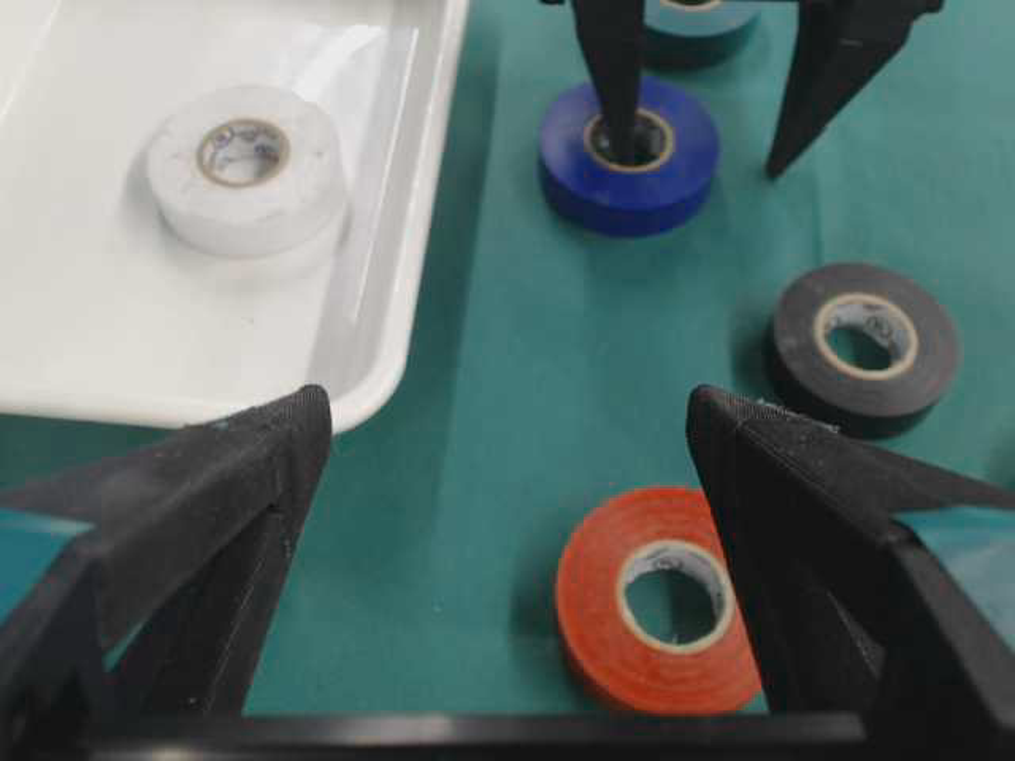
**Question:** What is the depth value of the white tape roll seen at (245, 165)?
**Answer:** 42.6 centimeters

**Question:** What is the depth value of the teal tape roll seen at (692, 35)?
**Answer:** 45.5 centimeters

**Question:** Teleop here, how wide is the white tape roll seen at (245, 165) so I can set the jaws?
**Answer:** 7.5 centimeters

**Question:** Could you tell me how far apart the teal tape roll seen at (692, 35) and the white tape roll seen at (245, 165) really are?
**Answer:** 20.7 centimeters

